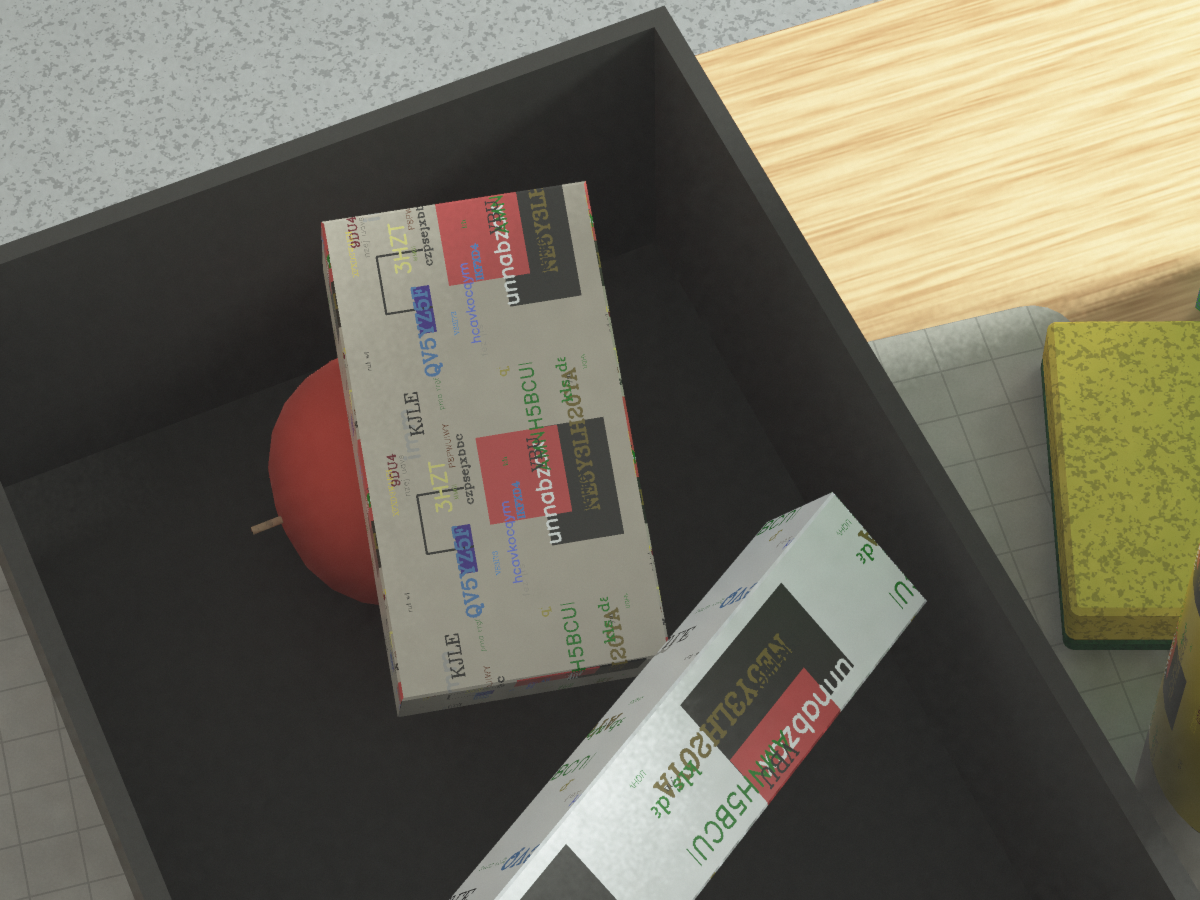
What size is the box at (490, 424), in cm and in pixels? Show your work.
True size ~ 14.6 cm
Edges: (453, 202), (535, 693)
Size in pixels = sqrt((535 - 453)**2 + (693 - 202)**2) = 498 px
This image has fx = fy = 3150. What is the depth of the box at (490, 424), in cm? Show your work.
Depth = focal length * true size / size in pixels = 3150 * 14.6 / 498 = 92.3 cm
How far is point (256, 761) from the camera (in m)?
1.01
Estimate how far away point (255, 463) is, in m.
1.07
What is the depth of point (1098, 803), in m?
0.88
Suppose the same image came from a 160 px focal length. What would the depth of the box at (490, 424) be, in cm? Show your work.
Depth = focal length * true size / size in pixels = 160 * 14.6 / 498 = 4.7 cm
